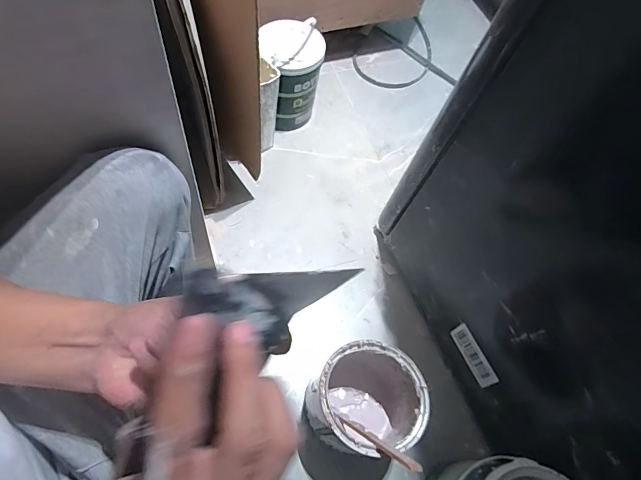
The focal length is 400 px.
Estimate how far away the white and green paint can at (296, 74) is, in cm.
99.5
